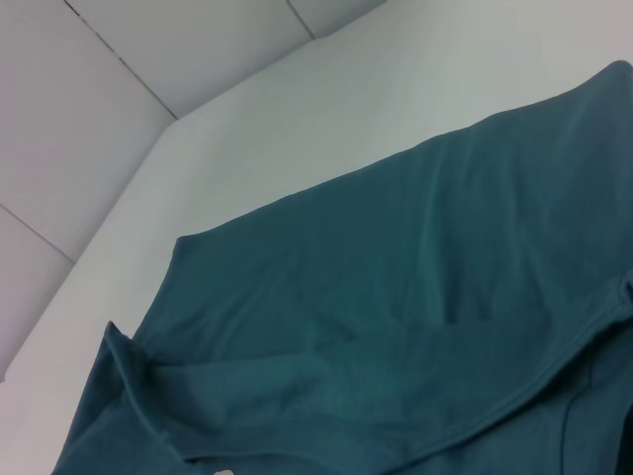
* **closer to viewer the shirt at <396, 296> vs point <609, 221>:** point <609, 221>
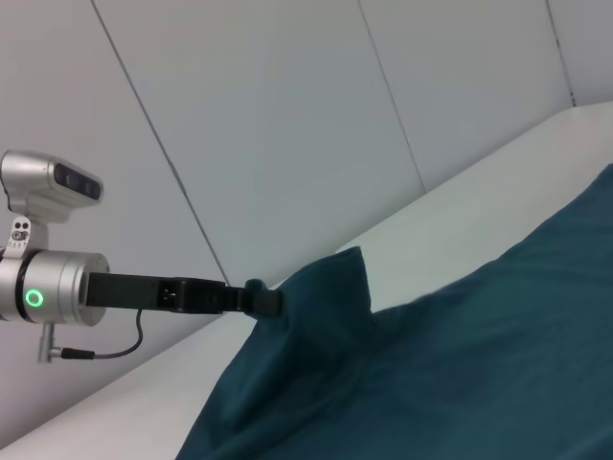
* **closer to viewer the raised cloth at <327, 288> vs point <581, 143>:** the raised cloth at <327, 288>
